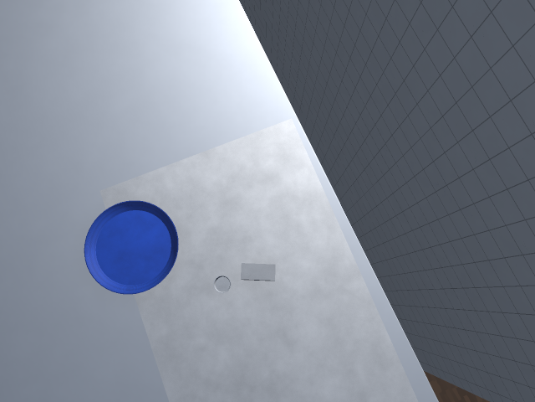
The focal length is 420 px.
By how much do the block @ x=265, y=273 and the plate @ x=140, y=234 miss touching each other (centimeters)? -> Roughly 13 cm.
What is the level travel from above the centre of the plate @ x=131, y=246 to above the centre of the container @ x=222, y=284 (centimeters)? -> Roughly 20 cm.
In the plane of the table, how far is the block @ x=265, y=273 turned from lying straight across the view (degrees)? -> Roughly 2°.
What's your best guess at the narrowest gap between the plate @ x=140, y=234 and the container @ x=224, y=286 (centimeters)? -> Roughly 9 cm.
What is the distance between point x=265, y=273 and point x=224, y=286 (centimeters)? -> Roughly 9 cm.
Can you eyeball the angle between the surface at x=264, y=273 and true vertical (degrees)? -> Roughly 90°.
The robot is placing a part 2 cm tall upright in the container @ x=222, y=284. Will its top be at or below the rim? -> No.
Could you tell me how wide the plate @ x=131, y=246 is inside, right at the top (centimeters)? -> Roughly 18 cm.
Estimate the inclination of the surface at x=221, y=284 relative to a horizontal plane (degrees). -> Roughly 0°.
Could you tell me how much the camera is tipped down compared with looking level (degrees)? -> Roughly 77°.
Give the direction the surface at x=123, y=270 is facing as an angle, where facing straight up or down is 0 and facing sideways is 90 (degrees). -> Roughly 0°.
